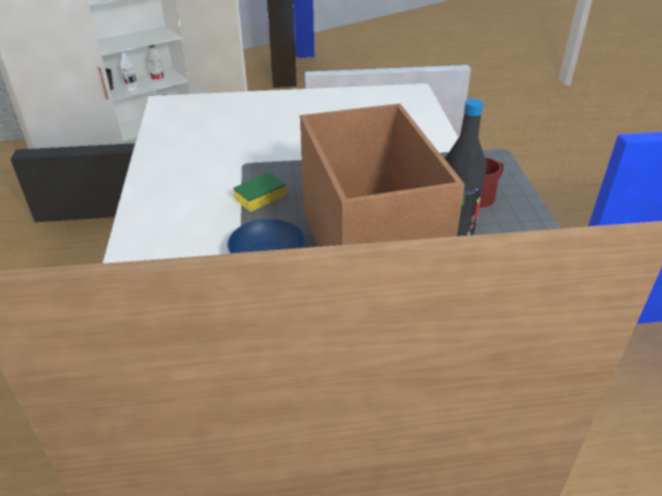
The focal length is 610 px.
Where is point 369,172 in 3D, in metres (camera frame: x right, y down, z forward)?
(0.080, -0.157, 1.250)

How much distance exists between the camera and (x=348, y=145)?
1.197m

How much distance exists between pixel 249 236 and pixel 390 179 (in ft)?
1.047

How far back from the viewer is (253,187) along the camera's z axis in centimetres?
129.1

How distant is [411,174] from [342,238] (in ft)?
0.895

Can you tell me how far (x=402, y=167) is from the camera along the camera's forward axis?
1.199 meters

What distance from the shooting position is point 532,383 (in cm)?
88.4

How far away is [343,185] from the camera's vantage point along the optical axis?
1254 mm

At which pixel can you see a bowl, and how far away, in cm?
(265, 237), 119.9 cm

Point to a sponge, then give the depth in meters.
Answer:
(260, 191), 1.279 meters

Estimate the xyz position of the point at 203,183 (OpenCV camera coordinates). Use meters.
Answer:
(-0.284, -0.144, 1.365)

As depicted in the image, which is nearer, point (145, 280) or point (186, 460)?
point (145, 280)

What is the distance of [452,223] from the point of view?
3.277 feet

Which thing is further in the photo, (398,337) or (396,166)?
(396,166)

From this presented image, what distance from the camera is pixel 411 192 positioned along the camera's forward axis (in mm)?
936

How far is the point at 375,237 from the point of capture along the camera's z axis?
38.34 inches

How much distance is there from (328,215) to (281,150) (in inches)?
19.42

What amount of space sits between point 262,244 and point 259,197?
132mm

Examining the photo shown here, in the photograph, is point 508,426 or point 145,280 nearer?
point 145,280
